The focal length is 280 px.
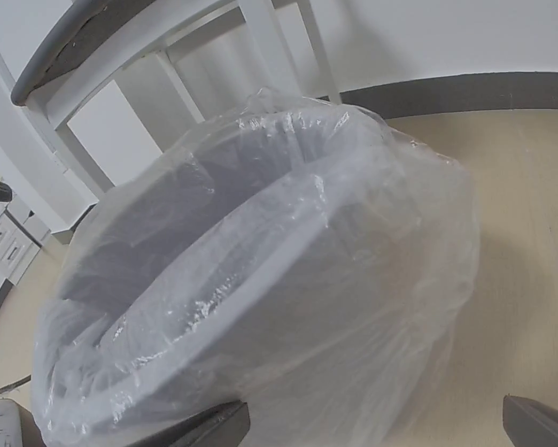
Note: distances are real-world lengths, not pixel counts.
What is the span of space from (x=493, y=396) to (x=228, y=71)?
94.8 centimetres

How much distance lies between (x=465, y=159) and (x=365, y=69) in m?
0.352

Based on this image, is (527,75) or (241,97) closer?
(527,75)

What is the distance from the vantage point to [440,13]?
0.458m

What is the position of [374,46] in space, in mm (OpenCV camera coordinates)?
(195, -426, 585)

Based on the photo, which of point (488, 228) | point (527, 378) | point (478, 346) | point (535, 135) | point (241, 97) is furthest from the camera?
point (241, 97)

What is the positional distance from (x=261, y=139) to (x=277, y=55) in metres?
0.132

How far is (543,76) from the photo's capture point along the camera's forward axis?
0.404 metres

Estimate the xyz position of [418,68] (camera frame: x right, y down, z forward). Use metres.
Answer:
(0.300, -0.381, 0.564)

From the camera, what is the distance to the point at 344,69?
65.8 cm

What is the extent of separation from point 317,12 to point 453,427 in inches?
31.92

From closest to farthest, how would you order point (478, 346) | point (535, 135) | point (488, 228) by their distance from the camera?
point (478, 346), point (488, 228), point (535, 135)

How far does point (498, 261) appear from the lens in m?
0.270

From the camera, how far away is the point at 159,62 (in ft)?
2.040

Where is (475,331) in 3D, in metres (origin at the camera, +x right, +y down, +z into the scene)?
(0.206, 0.114, 0.230)

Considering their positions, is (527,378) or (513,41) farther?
(513,41)

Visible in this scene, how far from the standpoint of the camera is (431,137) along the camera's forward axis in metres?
0.539

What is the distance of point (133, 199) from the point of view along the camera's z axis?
8.92 inches

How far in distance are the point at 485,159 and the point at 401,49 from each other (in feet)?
1.110

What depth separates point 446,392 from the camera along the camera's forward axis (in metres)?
0.205

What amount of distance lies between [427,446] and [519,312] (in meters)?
0.178

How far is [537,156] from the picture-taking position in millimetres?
355

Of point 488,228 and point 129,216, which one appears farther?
point 488,228
